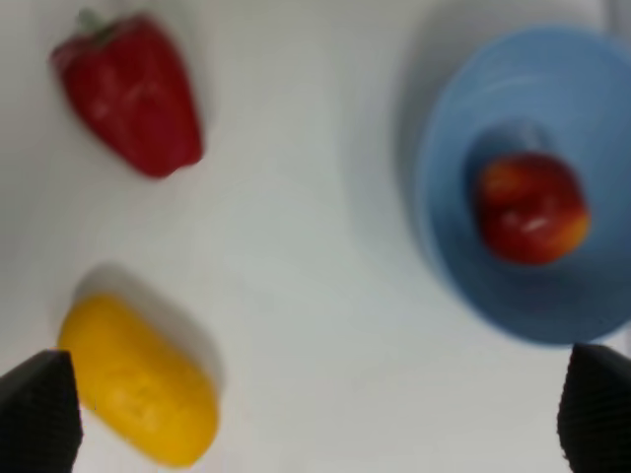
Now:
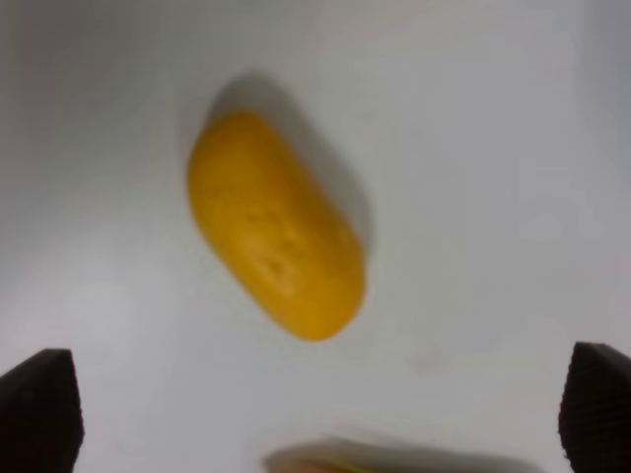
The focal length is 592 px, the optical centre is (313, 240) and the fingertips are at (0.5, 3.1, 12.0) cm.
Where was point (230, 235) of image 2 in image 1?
[97, 391]
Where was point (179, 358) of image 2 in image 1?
out of view
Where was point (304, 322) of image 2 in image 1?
[169, 451]
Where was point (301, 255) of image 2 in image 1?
[155, 396]
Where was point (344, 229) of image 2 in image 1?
[193, 369]
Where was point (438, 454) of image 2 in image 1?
out of view
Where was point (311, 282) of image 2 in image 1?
[167, 416]
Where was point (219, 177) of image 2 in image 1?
[84, 348]
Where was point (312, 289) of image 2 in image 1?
[169, 422]
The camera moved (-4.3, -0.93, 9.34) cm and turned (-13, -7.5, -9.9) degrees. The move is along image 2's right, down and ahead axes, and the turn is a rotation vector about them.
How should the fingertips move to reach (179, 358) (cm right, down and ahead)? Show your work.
Match in image 1: out of view, so can't triangulate
Depth ≈ 31.8 cm
Right of the camera = (x - centre x) × depth / focal length = (179 - 313) × 31.8 / 592 = -7.2 cm
Down from the camera = (y - centre y) × depth / focal length = (358 - 240) × 31.8 / 592 = 6.3 cm
Offset = (right, down, depth) - fingertips = (-7.2, 6.3, 31.8) - (0.5, 3.1, 12.0) = (-7.7, 3.2, 19.8) cm
Between the fingers? no
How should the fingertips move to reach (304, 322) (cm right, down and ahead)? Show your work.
Match in image 1: (169, 451)
Lens distortion: small
Corrected for the turn = (169, 451) rotated by (13, 7.5, 9.9) degrees = (233, 287)
Disparity in x = 233 - 304 = -71 px
Pixels from centre = 233 - 313 = -80 px
Depth = (focal length × move right - pixels from centre × move ahead) / disparity = (592 × (-4.3) - (-80) × 9.34) / (-71) = (-2545.6 - (-747.2)) / (-71) = -1798.4 / (-71) = 25.3 cm
Right of the camera = (x - centre x) × depth / focal length = (304 - 313) × 25.3 / 592 = -0.4 cm
Down from the camera = (y - centre y) × depth / focal length = (322 - 240) × 25.3 / 592 = 3.5 cm
Offset = (right, down, depth) - fingertips = (-0.4, 3.5, 25.3) - (0.5, 3.1, 12.0) = (-0.9, 0.4, 13.3) cm
Between the fingers? no
